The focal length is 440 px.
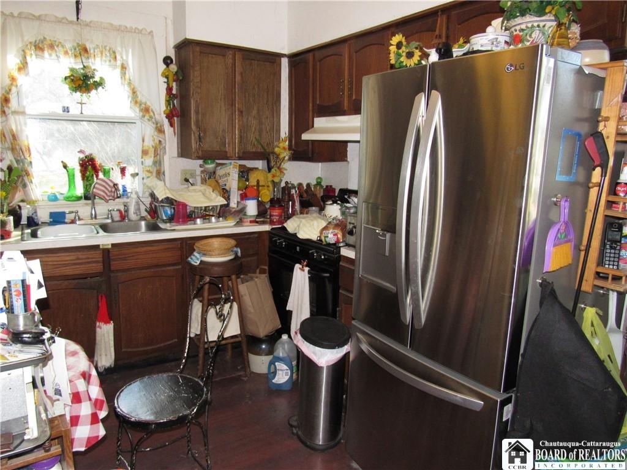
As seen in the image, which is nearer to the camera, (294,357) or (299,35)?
(294,357)

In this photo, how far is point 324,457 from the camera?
2.11 m

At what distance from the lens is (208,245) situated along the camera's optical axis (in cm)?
262

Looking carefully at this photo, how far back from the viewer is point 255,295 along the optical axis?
9.32 feet

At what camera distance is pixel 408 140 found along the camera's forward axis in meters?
1.56

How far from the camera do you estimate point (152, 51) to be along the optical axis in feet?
10.5

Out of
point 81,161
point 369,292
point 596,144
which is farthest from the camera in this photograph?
point 81,161

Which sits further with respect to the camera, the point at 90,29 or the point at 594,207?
the point at 90,29

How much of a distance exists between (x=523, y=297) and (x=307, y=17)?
263cm

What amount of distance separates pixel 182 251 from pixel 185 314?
1.42ft

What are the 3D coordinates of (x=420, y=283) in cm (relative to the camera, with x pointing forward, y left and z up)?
(159, -39, -18)

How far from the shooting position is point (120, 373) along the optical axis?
111 inches

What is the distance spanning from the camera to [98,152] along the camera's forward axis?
10.5 feet

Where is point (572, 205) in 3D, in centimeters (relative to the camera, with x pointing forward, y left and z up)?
(145, -86, 10)

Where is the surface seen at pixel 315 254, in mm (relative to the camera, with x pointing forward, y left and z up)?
(2656, -9, -120)

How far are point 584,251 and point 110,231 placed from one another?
2.78 metres

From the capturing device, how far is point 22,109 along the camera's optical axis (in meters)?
2.86

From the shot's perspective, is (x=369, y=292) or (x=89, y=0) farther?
(x=89, y=0)

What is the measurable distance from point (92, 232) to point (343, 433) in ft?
6.62

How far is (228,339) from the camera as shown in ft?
9.21

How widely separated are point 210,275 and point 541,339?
1813 millimetres

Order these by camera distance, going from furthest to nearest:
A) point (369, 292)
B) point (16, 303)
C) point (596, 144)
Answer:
point (369, 292)
point (596, 144)
point (16, 303)

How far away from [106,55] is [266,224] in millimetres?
1614
